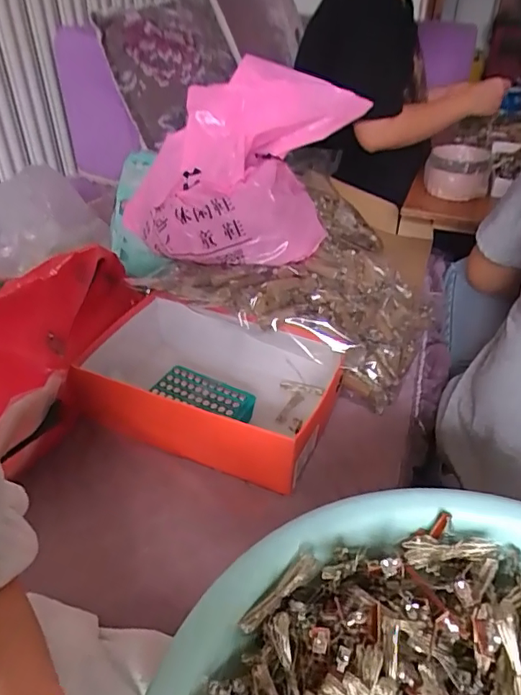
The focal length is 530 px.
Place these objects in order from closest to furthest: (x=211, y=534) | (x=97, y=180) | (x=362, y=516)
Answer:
1. (x=362, y=516)
2. (x=211, y=534)
3. (x=97, y=180)

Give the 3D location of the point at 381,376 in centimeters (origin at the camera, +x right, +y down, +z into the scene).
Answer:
(17.0, 4.1, 74.0)

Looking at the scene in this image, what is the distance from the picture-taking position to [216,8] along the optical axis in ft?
3.960

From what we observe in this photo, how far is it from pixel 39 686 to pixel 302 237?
1.917ft

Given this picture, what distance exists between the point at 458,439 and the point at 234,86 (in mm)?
577

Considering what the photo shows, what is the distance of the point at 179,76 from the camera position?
1.153 meters

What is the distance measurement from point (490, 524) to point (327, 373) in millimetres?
365

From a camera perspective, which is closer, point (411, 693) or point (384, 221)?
point (411, 693)

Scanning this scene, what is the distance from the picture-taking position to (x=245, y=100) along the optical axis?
745mm

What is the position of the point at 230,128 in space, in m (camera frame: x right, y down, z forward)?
(-0.044, -0.321, 0.770)

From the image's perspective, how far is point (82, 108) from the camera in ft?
4.241

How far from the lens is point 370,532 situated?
373mm

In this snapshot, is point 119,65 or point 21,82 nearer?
point 119,65

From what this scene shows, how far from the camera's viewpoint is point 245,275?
2.434 feet

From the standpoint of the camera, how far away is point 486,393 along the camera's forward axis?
25.39 inches

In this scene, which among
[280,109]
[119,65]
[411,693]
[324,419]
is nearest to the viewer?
[411,693]

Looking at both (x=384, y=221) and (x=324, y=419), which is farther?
(x=384, y=221)

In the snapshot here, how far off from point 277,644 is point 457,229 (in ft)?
3.148

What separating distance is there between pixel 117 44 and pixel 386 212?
676 mm

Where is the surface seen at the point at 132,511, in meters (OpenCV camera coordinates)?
(-0.145, 0.186, 0.595)

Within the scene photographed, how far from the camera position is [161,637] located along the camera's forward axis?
47.6cm

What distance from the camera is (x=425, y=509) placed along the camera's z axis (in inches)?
14.72

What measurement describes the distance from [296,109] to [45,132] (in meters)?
0.898
